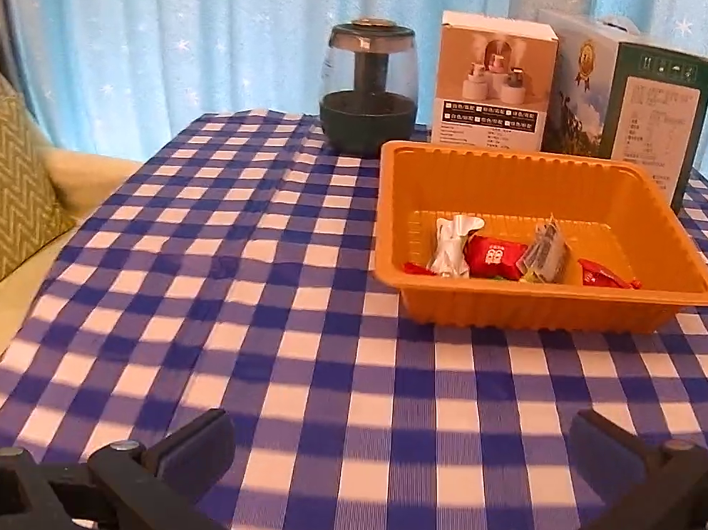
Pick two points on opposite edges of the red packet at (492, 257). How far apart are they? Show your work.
Physical size ≈ 4.8 cm
Edge pixels: (464, 253), (519, 262)
Apparent size = √((519 - 464)² + (262 - 253)²) = 56 px
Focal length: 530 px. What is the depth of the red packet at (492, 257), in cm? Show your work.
Distance = focal length · physical size / apparent size = 530 · 4.8 / 56 = 45.4 cm
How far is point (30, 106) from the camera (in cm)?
112.1
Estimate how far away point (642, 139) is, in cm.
52.0
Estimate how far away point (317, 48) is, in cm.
90.3
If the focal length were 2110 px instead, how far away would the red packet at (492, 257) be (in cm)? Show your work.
Distance = focal length · physical size / apparent size = 2110 · 4.8 / 56 = 180.9 cm
